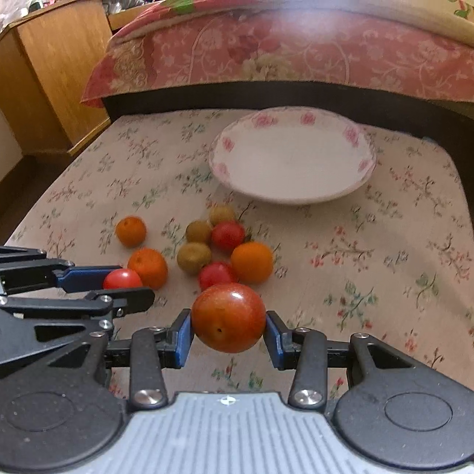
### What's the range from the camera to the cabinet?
58.0 centimetres

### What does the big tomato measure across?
3.6 centimetres

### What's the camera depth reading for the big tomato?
12.2 centimetres

